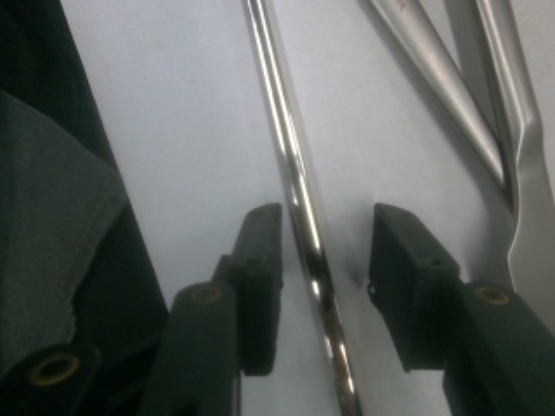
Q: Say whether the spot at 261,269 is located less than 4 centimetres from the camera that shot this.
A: No
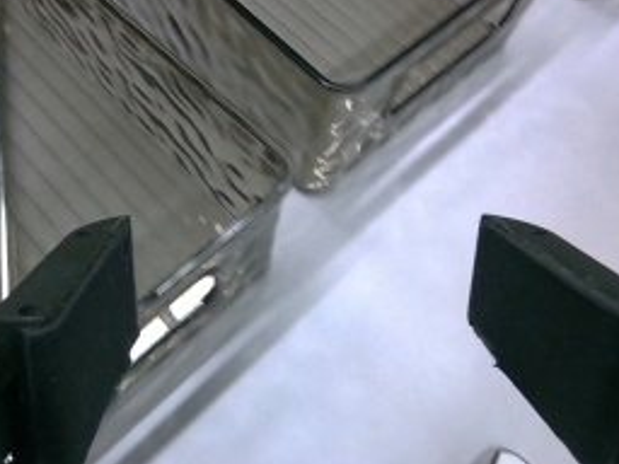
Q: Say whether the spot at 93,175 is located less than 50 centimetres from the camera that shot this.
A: Yes
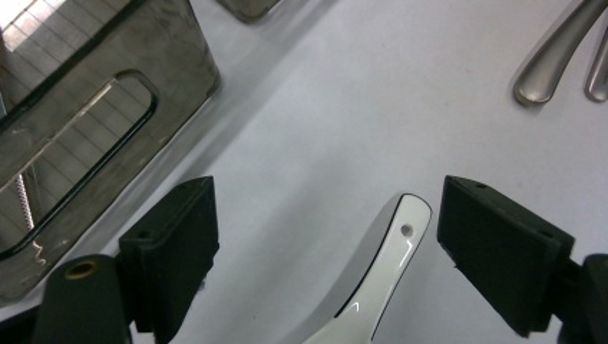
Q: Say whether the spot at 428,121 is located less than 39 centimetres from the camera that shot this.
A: Yes
